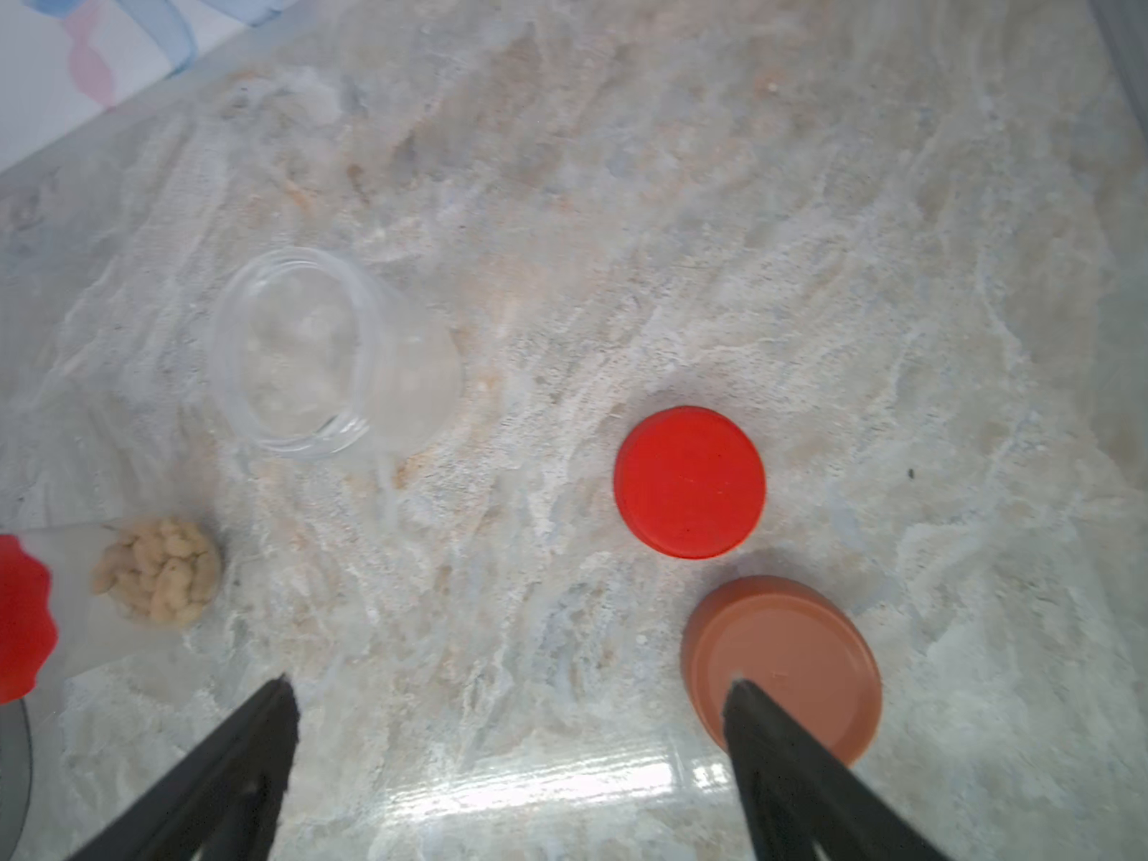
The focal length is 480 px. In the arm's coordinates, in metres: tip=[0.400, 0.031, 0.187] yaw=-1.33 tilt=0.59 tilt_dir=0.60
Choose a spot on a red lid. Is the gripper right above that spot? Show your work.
Red lid: at (687, 471)
Spot straight below the gripper: (592, 559)
Error right in the picture ≈ 0.047 m
Error up in the picture ≈ 0.045 m
Picture right, in the arm's axes = (cos(yaw), sin(yaw)) = (cos(-1.33), sin(-1.33)) = (0.238, -0.971)
Picture up, in the arm's axes = (-sin(yaw), cos(yaw)) = (0.971, 0.238)
Move = error right * picture right + error up * picture up = 0.047 * (0.238, -0.971) + 0.045 * (0.971, 0.238) = (0.055, -0.035) m
Goal = tip + move = (0.400, 0.031) + (0.055, -0.035) = (0.455, -0.004) m
Distance to move = sqrt(0.055^2 + (-0.035)^2) = 0.065 m
Lined up (within 0.02 m)? 0.065 >= 0.02, so no
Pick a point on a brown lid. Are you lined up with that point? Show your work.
Brown lid: at (764, 629)
Spot straight below the gripper: (592, 559)
Error right in the picture ≈ 0.082 m
Error up in the picture ≈ -0.023 m
Picture right, in the arm's axes = (cos(yaw), sin(yaw)) = (cos(-1.33), sin(-1.33)) = (0.238, -0.971)
Picture up, in the arm's axes = (-sin(yaw), cos(yaw)) = (0.971, 0.238)
Move = error right * picture right + error up * picture up = 0.082 * (0.238, -0.971) + (-0.023) * (0.971, 0.238) = (-0.003, -0.085) m
Goal = tip + move = (0.400, 0.031) + (-0.003, -0.085) = (0.397, -0.054) m
Distance to move = sqrt((-0.003)^2 + (-0.085)^2) = 0.085 m
Lined up (within 0.02 m)? 0.085 >= 0.02, so no
